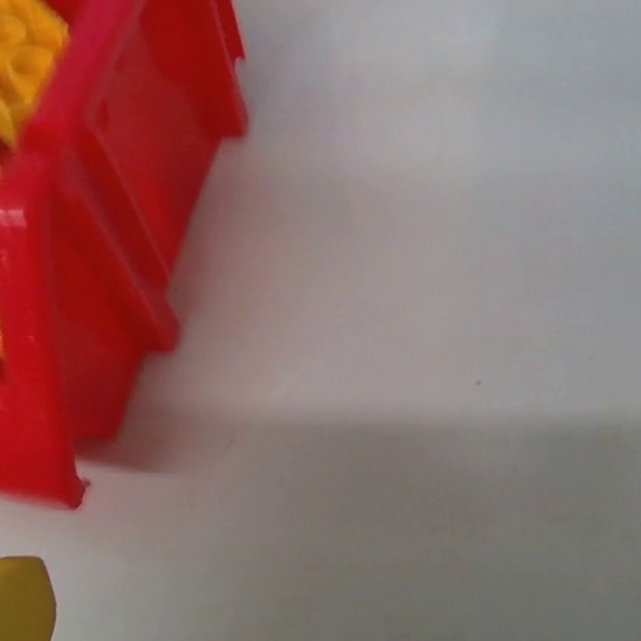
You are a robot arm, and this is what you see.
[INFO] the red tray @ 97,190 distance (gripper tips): 0.097 metres
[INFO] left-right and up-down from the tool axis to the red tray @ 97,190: 0.055 metres to the left, 0.049 metres up
